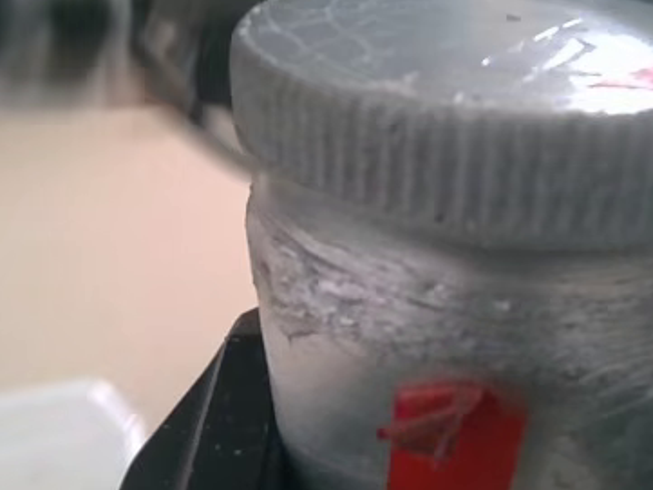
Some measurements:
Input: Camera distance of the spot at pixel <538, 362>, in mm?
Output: approx. 53mm
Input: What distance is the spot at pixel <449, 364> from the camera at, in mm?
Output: approx. 54mm
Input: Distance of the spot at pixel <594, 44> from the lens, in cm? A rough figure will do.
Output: approx. 6cm
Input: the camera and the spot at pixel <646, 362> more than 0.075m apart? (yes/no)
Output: no
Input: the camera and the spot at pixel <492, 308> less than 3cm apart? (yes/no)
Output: no
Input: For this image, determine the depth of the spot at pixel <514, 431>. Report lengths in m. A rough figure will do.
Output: approx. 0.05m
